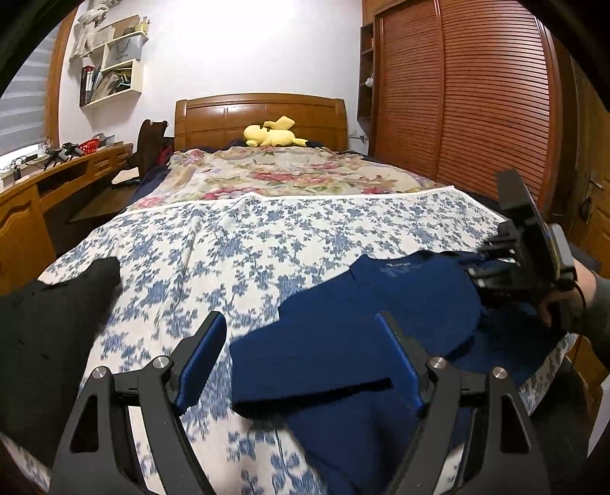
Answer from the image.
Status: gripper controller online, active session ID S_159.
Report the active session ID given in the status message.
The active session ID is S_159.
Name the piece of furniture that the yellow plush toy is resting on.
The bed
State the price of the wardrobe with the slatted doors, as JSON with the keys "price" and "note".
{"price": null, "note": "The photo can't show what the wardrobe cost."}
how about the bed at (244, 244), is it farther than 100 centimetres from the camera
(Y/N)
N
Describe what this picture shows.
A wide-angle view of a bedroom shows a dark blue garment and a black cloth on a bed with floral covers, with gripper jaws in the foreground, another gripper held by a hand at the right, a wooden desk and a wooden wardrobe.
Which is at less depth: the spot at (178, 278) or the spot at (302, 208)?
the spot at (178, 278)
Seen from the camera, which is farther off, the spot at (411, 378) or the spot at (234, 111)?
the spot at (234, 111)
